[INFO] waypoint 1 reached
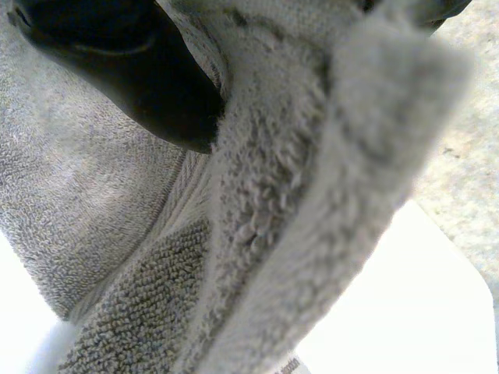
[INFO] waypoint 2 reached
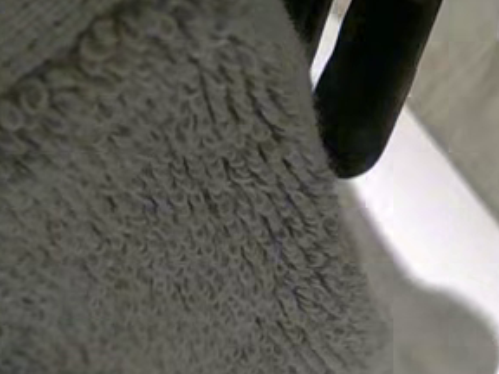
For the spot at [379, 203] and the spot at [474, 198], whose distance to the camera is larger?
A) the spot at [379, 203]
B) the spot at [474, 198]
B
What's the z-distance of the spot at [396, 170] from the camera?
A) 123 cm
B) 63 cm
B
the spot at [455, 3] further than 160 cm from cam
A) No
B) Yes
A
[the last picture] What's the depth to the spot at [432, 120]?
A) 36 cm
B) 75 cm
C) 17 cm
B
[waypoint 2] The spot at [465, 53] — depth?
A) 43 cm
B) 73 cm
B
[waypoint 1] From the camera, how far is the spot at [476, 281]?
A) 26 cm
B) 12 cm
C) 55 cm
C
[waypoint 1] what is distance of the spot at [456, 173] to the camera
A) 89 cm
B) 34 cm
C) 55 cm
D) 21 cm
C
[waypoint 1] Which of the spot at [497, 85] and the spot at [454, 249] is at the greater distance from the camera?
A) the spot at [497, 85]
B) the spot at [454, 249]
B
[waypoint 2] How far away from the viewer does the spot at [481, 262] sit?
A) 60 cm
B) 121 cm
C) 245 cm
A
